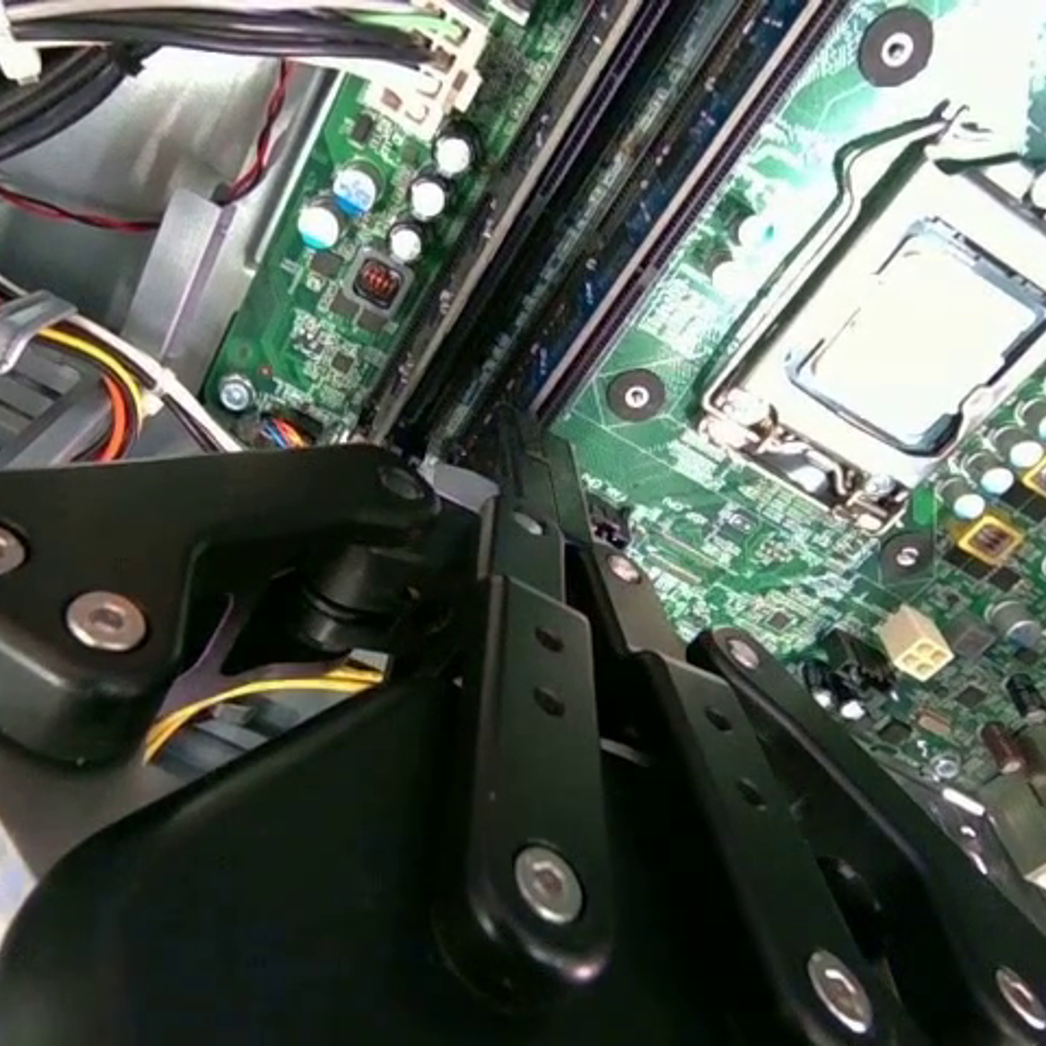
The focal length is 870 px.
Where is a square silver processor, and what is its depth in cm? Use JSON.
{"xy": [931, 288], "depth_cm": 16.0}
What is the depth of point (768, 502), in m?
0.19
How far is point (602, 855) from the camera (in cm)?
6.9
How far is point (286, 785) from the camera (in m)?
0.07
